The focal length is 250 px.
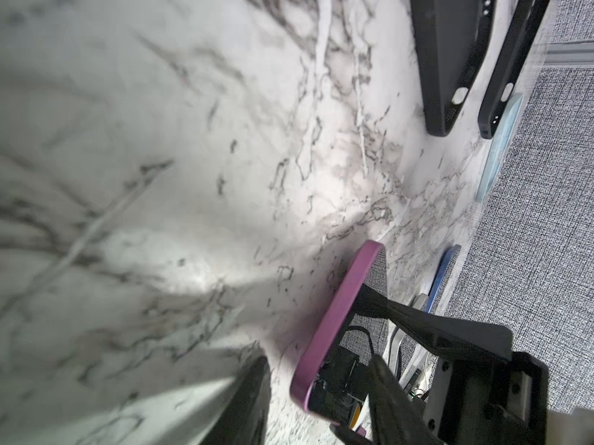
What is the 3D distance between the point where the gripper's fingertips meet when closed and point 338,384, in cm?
3.5

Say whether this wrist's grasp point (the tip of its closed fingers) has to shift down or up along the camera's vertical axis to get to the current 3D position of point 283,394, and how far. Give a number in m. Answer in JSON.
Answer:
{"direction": "down", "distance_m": 0.022}

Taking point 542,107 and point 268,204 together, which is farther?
point 542,107

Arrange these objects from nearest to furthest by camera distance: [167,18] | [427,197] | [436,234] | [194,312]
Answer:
1. [167,18]
2. [194,312]
3. [427,197]
4. [436,234]

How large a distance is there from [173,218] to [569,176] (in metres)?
0.83

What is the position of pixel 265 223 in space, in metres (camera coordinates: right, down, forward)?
(-0.009, 0.001, 0.075)

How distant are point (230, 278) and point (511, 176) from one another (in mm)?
792

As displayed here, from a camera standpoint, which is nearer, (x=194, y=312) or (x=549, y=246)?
(x=194, y=312)

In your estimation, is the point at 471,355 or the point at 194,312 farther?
the point at 471,355

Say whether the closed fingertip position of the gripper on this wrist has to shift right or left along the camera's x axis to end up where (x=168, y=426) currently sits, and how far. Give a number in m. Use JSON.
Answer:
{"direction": "left", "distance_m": 0.043}

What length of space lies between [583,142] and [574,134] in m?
0.03

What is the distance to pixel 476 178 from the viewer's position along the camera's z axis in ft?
1.09

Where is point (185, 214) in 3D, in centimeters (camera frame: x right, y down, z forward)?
(-2.4, -0.2, 5.7)

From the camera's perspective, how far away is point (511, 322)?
600 millimetres

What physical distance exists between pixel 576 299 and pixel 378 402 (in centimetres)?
78.3

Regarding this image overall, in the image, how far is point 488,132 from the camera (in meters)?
0.25

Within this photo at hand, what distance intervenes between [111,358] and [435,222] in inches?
9.85

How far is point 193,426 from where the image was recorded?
79 millimetres

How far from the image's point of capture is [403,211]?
15.8cm

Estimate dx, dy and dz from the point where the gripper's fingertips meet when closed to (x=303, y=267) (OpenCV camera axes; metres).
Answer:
(-0.003, -0.037, 0.004)

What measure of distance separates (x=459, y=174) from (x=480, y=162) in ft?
0.37

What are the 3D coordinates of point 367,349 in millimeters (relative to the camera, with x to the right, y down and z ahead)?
(42, 70, 143)

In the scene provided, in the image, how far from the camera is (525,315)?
0.58m

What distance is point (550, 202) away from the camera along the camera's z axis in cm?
55.7

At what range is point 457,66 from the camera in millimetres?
143

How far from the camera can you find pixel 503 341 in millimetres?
140

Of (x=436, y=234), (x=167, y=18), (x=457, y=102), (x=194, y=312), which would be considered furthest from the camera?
(x=436, y=234)
